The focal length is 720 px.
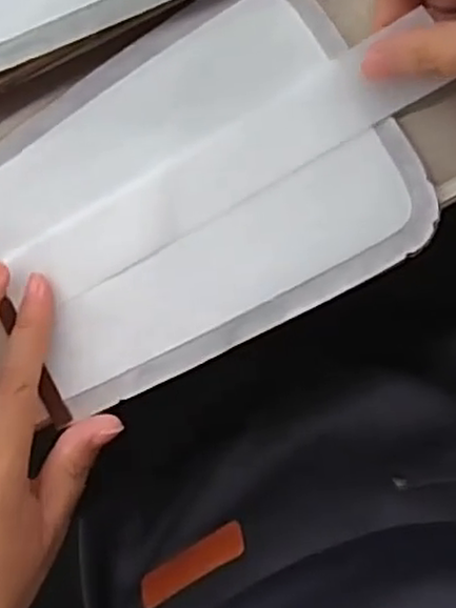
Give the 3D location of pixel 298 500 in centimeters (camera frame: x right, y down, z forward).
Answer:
(3.6, 10.1, 40.5)

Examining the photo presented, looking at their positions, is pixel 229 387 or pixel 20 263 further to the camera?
pixel 229 387

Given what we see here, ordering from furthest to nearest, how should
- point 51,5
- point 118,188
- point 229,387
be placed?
point 229,387 > point 118,188 > point 51,5

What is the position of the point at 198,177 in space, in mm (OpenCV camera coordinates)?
(-13, -54, 303)

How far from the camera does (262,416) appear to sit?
44.3cm

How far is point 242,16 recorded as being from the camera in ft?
0.950

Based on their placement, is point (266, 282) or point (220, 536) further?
point (220, 536)

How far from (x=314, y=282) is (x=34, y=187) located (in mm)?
129

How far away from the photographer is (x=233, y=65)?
0.294m

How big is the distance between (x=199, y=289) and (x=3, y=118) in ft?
0.383

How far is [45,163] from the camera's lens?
1.016 feet

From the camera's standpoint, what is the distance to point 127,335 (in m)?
0.316

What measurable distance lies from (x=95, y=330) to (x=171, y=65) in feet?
0.395

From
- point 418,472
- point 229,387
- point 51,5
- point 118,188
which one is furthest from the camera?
point 229,387

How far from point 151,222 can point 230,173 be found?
0.040 meters

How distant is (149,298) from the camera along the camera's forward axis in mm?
313

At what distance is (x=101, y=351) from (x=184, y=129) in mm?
103

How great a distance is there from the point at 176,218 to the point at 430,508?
0.614 feet

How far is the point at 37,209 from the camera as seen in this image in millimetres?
313

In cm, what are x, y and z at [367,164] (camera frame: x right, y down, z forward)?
(5.7, -5.7, 29.5)

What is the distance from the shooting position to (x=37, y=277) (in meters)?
0.311

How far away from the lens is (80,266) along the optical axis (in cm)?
31.2

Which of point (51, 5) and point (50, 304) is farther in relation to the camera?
point (50, 304)
